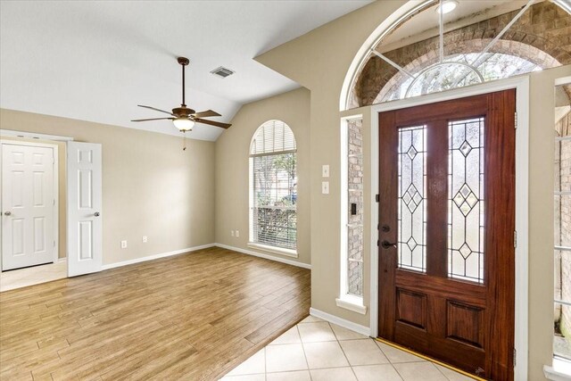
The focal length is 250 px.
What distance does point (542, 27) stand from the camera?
183cm

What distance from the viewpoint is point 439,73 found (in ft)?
6.98

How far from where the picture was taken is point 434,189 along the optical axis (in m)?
2.07

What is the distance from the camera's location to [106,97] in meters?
4.03

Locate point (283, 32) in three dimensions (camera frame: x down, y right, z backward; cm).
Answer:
(-175, -2, -277)

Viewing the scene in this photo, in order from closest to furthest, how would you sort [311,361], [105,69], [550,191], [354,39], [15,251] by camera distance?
1. [550,191]
2. [311,361]
3. [354,39]
4. [105,69]
5. [15,251]

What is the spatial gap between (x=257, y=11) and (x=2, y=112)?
4049mm

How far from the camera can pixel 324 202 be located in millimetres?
2727

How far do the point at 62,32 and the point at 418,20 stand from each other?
3681 mm

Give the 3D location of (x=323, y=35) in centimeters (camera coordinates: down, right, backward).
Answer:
(-166, 41, -268)

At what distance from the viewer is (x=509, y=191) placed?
178 cm

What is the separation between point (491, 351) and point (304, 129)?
11.7 ft

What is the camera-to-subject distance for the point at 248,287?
361cm

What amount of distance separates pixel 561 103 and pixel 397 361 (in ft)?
7.46

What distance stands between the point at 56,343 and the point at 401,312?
10.5 ft

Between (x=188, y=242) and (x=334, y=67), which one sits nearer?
(x=334, y=67)

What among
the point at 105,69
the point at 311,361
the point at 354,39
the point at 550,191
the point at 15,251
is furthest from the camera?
the point at 15,251

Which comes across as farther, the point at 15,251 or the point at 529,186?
the point at 15,251

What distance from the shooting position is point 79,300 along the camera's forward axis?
3221 millimetres

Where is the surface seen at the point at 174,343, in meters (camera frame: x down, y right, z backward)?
(1.43, -1.03, -2.32)

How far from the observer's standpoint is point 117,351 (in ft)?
7.29

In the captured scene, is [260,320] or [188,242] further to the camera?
[188,242]

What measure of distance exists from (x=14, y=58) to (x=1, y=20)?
0.63 metres
